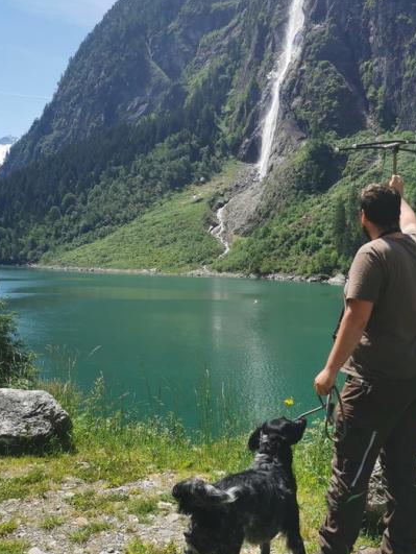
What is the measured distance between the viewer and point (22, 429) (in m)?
8.33

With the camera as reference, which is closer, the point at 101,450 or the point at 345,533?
the point at 345,533

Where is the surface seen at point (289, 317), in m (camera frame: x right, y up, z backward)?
(7.67, -3.85, -51.86)

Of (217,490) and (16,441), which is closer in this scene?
(217,490)

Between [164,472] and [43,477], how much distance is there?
1565 millimetres

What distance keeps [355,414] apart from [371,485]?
74.0 inches

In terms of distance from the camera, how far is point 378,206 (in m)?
4.78

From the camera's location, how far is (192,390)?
24.2 meters

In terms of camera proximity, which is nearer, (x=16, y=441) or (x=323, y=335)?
(x=16, y=441)

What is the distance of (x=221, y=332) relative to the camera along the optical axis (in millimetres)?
42587

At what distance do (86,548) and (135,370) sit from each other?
74.3ft

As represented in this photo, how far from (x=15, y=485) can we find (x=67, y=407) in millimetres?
3610

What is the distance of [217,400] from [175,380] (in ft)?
21.3

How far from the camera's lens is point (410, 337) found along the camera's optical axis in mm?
4511

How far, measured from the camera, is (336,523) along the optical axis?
15.8 feet

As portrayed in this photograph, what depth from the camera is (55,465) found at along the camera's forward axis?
7800 millimetres

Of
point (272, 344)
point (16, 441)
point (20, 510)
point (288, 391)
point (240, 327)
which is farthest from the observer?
point (240, 327)

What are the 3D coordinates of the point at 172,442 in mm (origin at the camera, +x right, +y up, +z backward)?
(-617, -2978, -10266)

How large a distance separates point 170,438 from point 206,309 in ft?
154

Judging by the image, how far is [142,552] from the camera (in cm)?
541

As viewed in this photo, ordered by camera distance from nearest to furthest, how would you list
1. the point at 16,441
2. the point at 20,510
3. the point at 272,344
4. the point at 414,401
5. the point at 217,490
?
the point at 217,490, the point at 414,401, the point at 20,510, the point at 16,441, the point at 272,344

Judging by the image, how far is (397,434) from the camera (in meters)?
4.91

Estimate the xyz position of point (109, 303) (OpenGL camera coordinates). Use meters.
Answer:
(-10.60, -2.84, -61.78)
